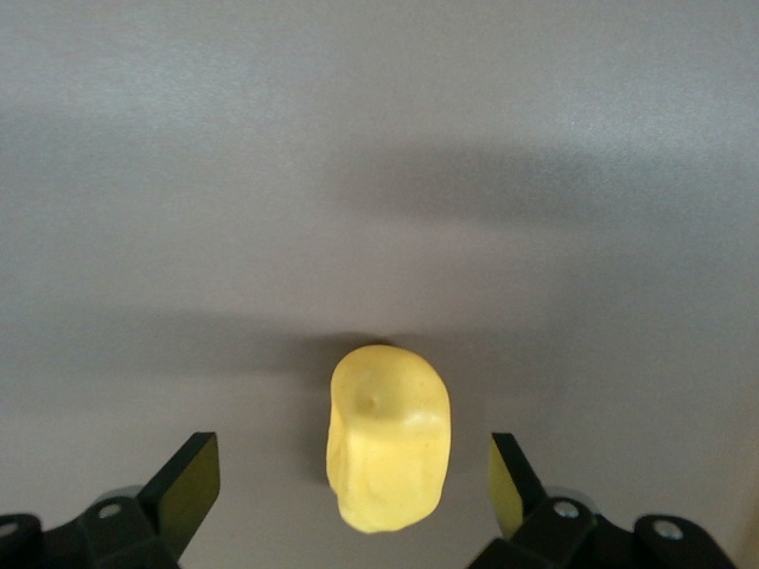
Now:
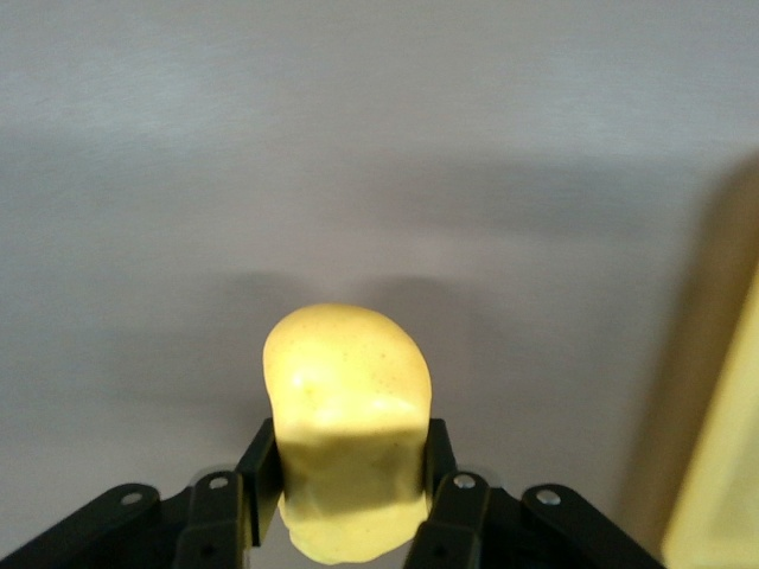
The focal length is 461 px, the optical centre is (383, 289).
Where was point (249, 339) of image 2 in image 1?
[454, 388]
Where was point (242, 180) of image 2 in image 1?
[471, 253]
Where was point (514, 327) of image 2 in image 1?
[687, 381]
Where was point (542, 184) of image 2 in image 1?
[731, 261]
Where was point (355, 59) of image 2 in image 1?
[585, 153]
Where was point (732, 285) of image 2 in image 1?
out of view
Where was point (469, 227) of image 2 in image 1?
[661, 295]
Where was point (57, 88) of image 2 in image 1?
[320, 171]
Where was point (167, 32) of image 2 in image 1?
[426, 126]
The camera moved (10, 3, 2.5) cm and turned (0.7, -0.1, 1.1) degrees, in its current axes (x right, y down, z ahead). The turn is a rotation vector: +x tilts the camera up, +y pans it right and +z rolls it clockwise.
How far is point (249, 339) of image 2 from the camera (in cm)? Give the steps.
Match in image 1: (454, 388)
Lens distortion: small
Without the rotation = (454, 388) rotated by (-0.7, 0.1, -1.1) degrees = (457, 393)
Parallax in x = 457 - 249 = 208 px
Pixels from centre = 457 - 383 = 74 px
Depth = (focal length · move right - pixels from centre · move ahead) / parallax = (461 · 10 - 74 · 2.5) / 208 = (4610 - 185) / 208 = 4425 / 208 = 21.3 cm
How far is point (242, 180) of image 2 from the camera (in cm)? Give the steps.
Match in image 1: (471, 253)
Lens distortion: small
Without the rotation = (471, 253) rotated by (-0.7, 0.1, -1.1) degrees = (471, 257)
Parallax in x = 471 - 242 = 229 px
Pixels from centre = 471 - 383 = 88 px
Depth = (focal length · move right - pixels from centre · move ahead) / parallax = (461 · 10 - 88 · 2.5) / 229 = (4610 - 220) / 229 = 4390 / 229 = 19.2 cm
